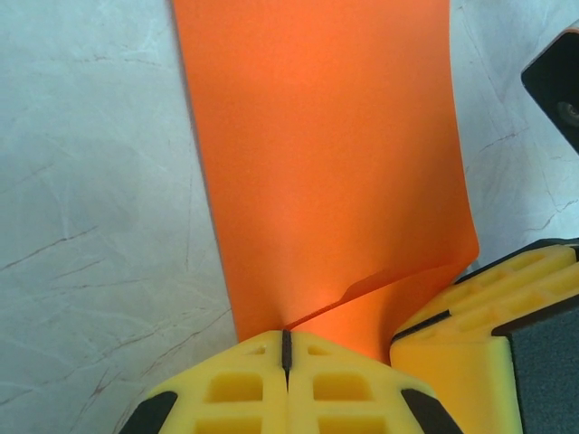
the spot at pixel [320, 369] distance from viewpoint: 7.0 cm
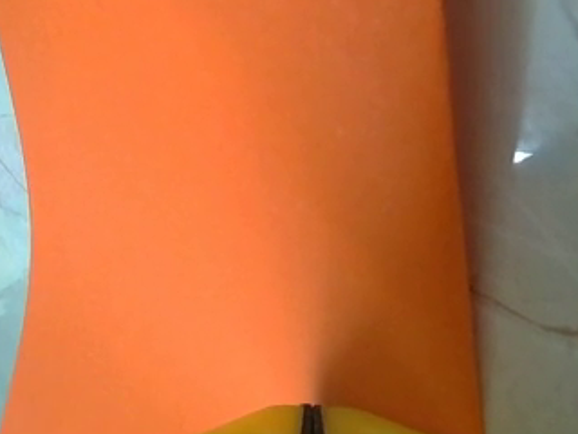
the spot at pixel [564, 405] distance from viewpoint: 6.4 cm
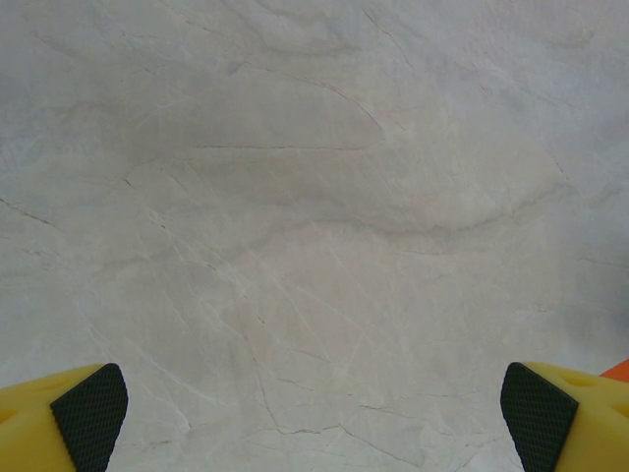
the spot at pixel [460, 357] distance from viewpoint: 25.2 cm
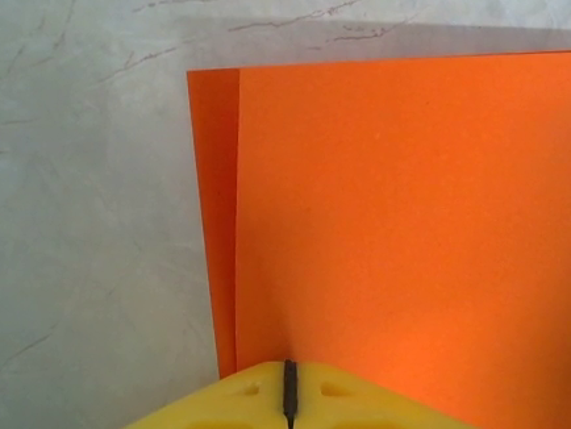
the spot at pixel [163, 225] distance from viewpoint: 7.9 cm
